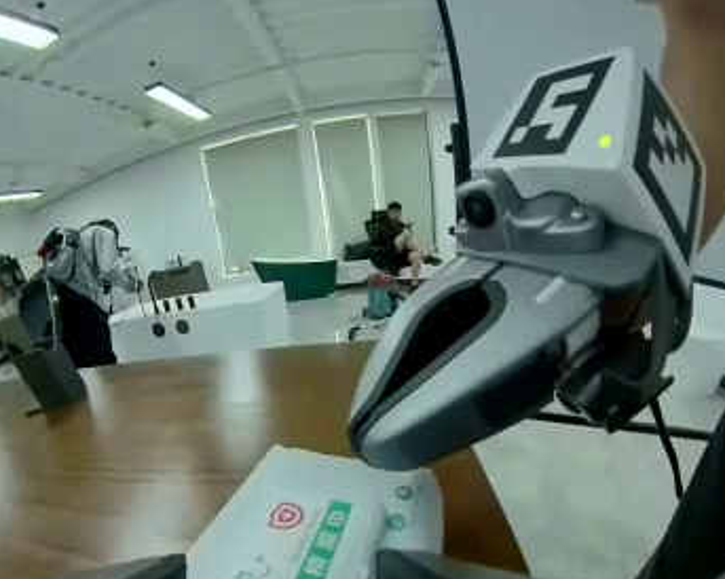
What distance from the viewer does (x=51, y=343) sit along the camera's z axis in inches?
13.88

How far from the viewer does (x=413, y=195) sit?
467.5cm

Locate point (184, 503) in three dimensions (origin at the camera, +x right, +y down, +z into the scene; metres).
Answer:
(-0.119, 0.145, 0.162)

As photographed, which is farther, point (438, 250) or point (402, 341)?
point (438, 250)

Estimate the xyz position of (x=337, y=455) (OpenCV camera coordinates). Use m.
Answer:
(-0.015, 0.128, 0.228)

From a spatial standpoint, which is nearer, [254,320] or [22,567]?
[22,567]

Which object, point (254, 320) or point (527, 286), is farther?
point (254, 320)

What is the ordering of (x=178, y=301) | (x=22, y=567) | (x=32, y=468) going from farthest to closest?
(x=178, y=301), (x=32, y=468), (x=22, y=567)

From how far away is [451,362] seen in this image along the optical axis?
12.2cm

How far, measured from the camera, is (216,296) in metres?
2.146

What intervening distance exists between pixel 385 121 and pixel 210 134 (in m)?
2.381

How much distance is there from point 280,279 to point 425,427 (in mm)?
4452

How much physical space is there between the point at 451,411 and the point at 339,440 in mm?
171

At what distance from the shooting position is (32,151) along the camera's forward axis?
2.748m

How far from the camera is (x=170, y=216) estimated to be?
4474mm

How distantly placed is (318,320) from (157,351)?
1855mm

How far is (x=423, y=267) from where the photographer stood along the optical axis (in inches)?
178.51

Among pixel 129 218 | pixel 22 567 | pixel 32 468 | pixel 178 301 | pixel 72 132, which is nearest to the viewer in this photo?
pixel 22 567

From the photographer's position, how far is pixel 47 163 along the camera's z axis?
127.18 inches

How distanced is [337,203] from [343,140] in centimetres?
86.8

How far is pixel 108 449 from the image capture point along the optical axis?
0.719 feet

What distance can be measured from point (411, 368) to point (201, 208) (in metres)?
5.139

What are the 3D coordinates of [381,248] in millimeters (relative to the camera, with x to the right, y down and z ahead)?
(249, -535, 4371)
